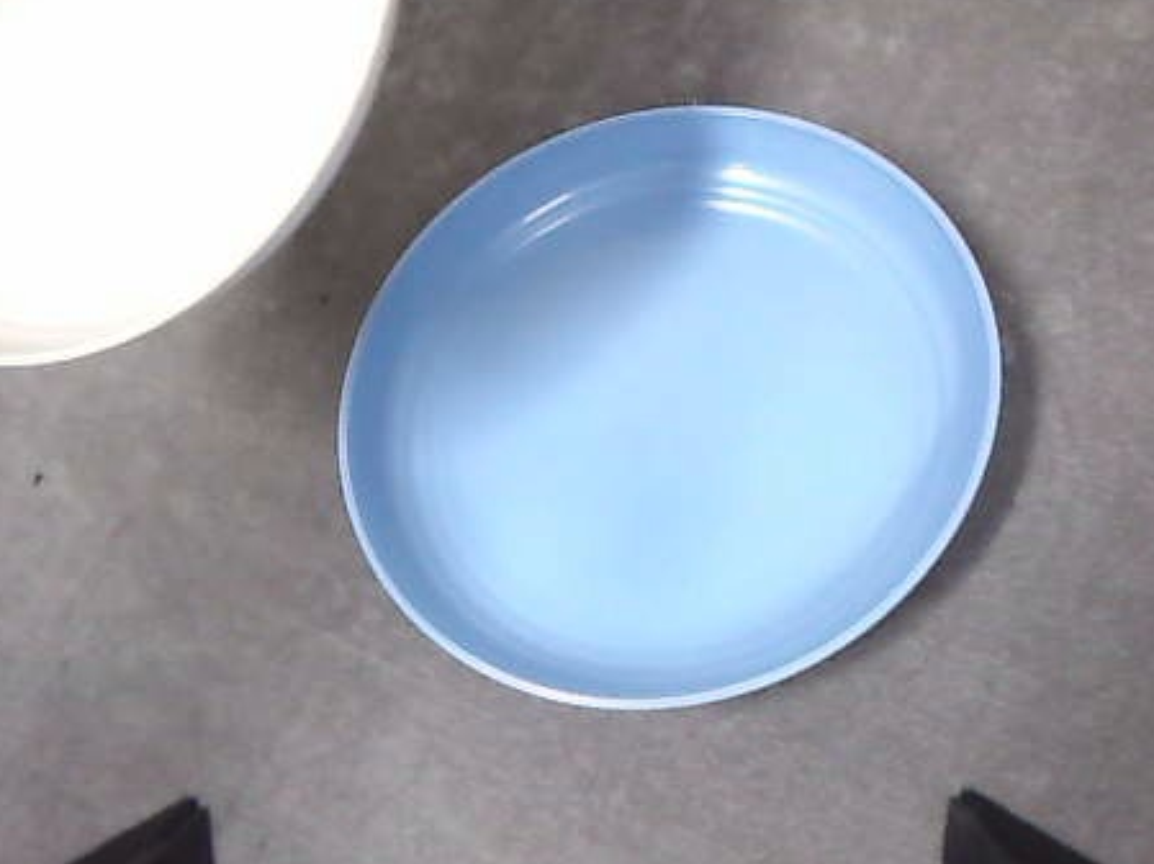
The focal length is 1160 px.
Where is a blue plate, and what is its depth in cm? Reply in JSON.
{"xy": [669, 402], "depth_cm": 36.5}
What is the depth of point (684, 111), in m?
0.38
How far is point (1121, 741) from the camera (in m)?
0.31
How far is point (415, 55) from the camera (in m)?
0.45
